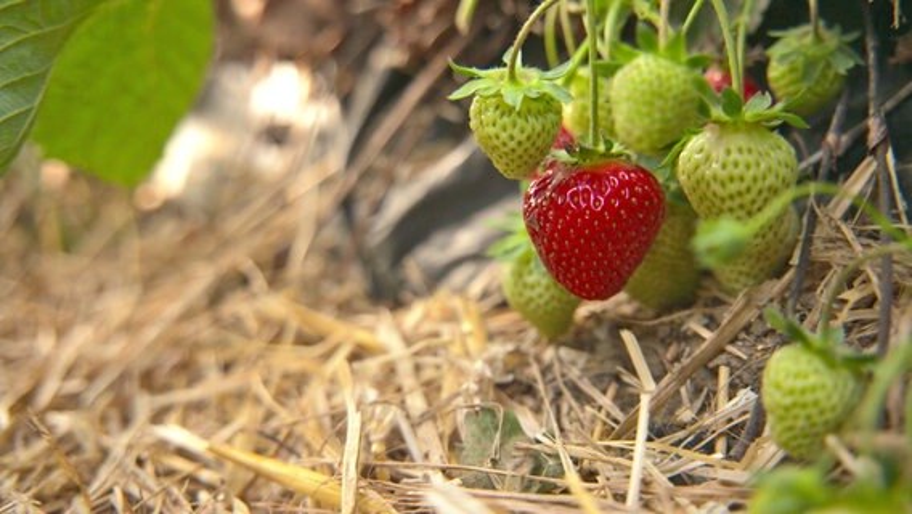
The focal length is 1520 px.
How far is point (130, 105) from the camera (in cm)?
52.9
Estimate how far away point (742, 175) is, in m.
0.37
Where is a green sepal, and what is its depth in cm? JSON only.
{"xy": [511, 87], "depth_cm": 37.4}
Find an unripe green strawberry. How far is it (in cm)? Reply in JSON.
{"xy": [736, 169], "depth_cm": 36.6}
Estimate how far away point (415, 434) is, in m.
0.42
